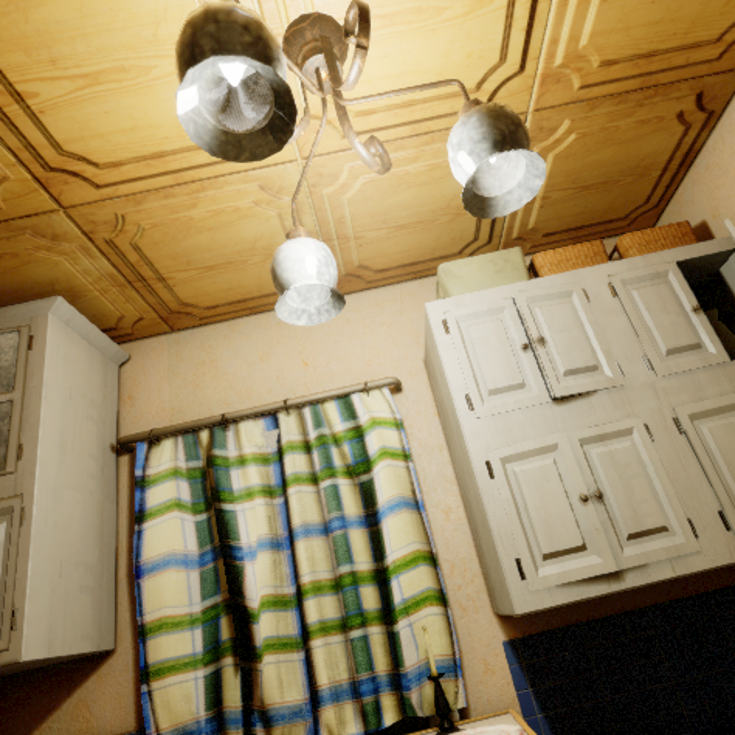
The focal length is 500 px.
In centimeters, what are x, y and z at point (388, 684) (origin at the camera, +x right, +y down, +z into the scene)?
(8, 113, 172)

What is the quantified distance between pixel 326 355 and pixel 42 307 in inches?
45.6

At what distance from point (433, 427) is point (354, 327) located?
0.64 meters

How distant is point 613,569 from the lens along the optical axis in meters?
1.40

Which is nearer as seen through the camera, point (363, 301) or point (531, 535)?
point (531, 535)

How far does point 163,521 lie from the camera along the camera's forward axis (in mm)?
2039

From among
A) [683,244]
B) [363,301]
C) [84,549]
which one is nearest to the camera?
[84,549]

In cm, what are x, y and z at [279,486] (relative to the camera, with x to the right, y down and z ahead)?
(-37, 51, 211)

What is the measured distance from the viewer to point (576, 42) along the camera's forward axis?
159cm

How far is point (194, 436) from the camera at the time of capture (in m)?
2.21

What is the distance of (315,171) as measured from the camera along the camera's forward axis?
6.06 ft

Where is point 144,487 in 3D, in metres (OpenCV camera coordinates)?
(-0.93, 0.51, 2.12)

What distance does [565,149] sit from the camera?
1.97 metres

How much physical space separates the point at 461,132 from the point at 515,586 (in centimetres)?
125

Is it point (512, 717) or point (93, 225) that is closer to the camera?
point (512, 717)

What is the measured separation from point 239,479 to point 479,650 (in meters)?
1.15

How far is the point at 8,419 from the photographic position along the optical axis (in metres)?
1.84

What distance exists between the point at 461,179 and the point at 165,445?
66.3 inches

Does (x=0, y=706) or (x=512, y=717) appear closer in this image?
(x=512, y=717)

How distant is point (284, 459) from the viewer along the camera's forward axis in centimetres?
211

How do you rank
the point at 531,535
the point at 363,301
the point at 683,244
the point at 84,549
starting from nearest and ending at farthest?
the point at 531,535
the point at 84,549
the point at 683,244
the point at 363,301

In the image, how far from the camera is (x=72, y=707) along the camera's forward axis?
1.85 metres

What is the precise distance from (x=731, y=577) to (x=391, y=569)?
51.0 inches
